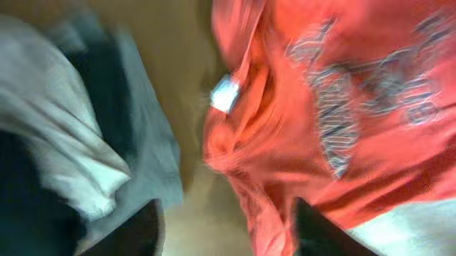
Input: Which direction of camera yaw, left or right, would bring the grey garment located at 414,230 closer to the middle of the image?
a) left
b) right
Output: b
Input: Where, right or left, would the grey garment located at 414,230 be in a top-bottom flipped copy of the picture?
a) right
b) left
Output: a
